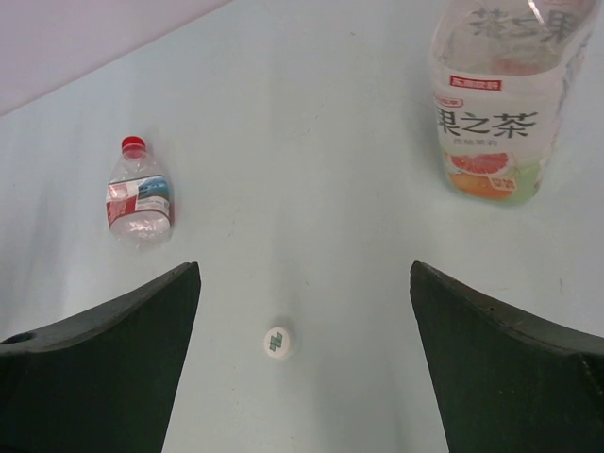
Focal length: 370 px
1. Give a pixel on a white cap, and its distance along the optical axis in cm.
[277, 341], 37 centimeters
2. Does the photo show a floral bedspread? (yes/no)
No.
